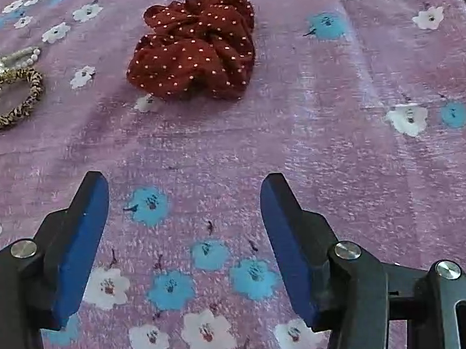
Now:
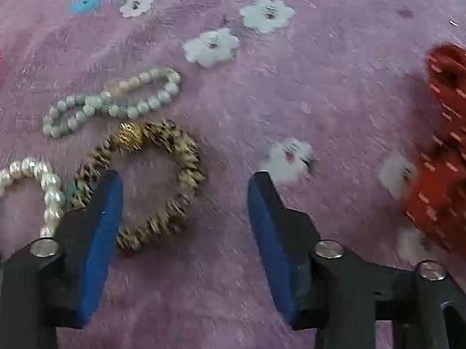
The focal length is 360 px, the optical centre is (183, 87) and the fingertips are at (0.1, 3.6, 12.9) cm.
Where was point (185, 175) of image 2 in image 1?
[31, 89]
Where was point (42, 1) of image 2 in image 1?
out of view
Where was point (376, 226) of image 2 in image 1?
[121, 96]
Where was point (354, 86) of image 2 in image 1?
[122, 37]
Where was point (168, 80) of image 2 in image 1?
[33, 53]
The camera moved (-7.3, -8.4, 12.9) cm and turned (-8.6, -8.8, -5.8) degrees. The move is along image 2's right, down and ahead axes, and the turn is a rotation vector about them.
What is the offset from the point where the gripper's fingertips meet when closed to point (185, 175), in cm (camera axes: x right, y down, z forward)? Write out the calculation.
In image 1: (31, 89)
Lens distortion: significant, but it mostly cancels in the depth
With the camera's turn undone = (31, 89) rotated by (8.6, 8.8, 5.8) degrees = (94, 24)
Parallax in y = 24 - 175 = -151 px
Pixels from centre = 24 - 87 = -63 px
Depth = (focal length * move down - pixels from centre * move ahead) / parallax = (360 * (-8.4) - (-63) * 12.9) / (-151) = (-3024 - (-812.7)) / (-151) = -2211.3 / (-151) = 14.6 cm
Right of the camera = (x - centre x) * depth / focal length = (185 - 183) * 14.6 / 360 = 0.1 cm
Down from the camera = (y - centre y) * depth / focal length = (175 - 87) * 14.6 / 360 = 3.6 cm
From the fingertips = (right, down, depth) - fingertips = (0.1, 3.6, 14.6) - (0.1, 3.6, 12.9) = (0.0, 0.0, 1.7) cm
Between the fingers? no
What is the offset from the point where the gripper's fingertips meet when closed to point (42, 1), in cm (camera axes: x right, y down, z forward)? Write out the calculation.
In image 1: out of view, so can't triangulate
Depth by eye ~ 26.0 cm
Right of the camera ~ -11.0 cm
Down from the camera ~ -6.7 cm
From the fingertips = (right, down, depth) - fingertips = (-11.0, -6.7, 26.0) - (0.1, 3.6, 12.9) = (-11.1, -10.3, 13.1) cm
Between the fingers? no
